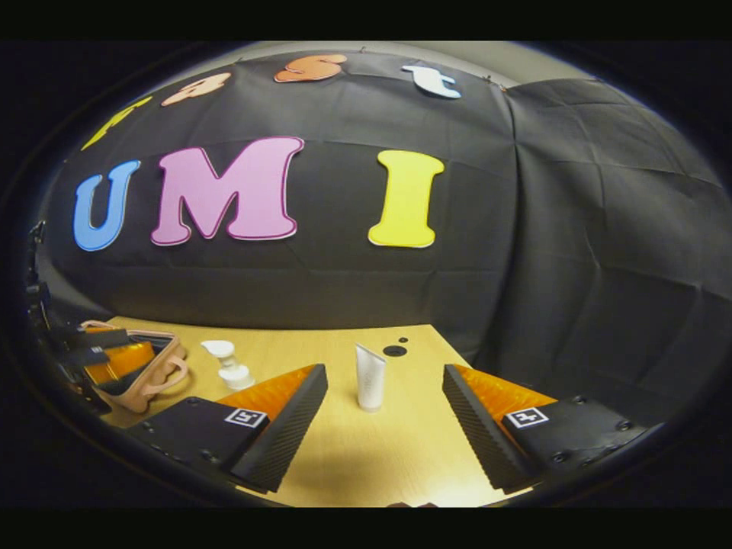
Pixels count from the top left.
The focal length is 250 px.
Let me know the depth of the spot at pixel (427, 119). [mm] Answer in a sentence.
Relative to the camera, the spot at pixel (427, 119) sits at a depth of 500 mm.
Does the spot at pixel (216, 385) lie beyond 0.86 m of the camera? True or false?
False.
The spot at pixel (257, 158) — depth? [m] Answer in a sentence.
The spot at pixel (257, 158) is at a depth of 0.439 m.
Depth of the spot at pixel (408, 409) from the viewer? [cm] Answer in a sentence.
The range from the camera to the spot at pixel (408, 409) is 33.7 cm.
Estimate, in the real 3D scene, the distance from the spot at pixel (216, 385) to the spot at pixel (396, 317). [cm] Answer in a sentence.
The 3D distance between the spot at pixel (216, 385) and the spot at pixel (396, 317) comes to 47.7 cm.
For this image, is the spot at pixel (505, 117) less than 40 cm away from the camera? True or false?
False.
